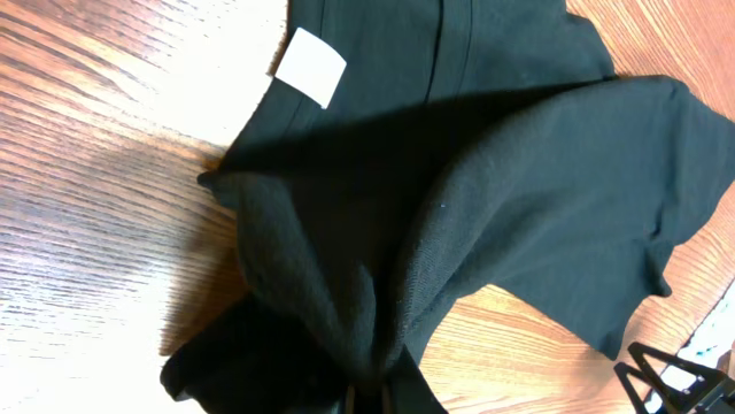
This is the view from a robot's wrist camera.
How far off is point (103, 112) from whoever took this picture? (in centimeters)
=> Roughly 15.7 centimeters
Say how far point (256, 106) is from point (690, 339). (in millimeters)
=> Roughly 822 millimeters
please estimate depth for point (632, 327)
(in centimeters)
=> Roughly 50.6 centimeters
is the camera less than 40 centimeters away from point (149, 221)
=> Yes
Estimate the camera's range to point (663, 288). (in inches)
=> Roughly 19.0 inches
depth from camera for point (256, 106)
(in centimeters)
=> Roughly 18.6 centimeters
